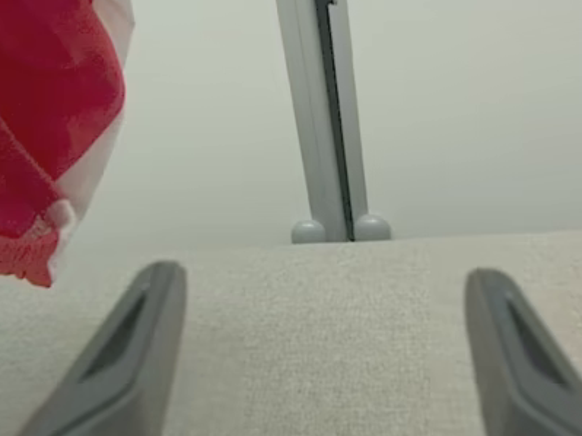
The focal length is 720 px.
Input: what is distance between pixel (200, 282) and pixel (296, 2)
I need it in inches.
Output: 13.3 in.
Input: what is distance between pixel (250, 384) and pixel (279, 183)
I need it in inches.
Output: 17.5 in.
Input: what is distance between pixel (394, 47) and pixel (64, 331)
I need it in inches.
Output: 16.4 in.
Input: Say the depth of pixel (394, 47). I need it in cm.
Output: 67.5 cm.
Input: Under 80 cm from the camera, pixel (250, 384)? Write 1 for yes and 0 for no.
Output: 1
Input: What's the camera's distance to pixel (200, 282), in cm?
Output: 45.0 cm.
